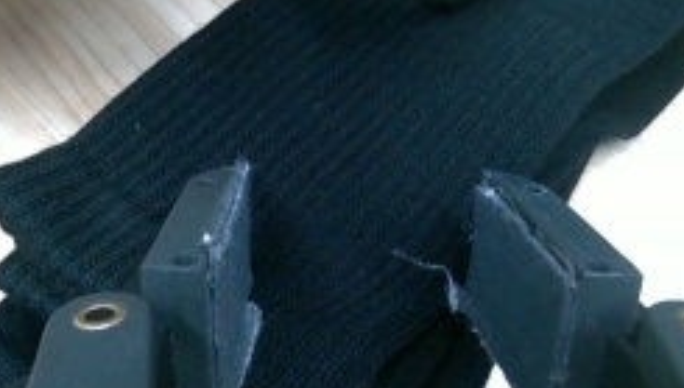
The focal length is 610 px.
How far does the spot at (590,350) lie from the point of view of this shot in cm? The depth is 6.9 cm.
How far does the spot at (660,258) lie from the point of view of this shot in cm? The depth is 12.6 cm.
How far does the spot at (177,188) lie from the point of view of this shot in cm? The depth is 10.6 cm.
